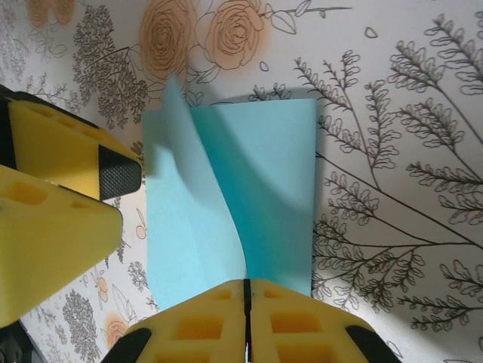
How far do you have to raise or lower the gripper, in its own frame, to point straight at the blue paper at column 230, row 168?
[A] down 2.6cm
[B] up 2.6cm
B
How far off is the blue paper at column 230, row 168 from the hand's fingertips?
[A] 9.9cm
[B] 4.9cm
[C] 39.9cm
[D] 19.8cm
B
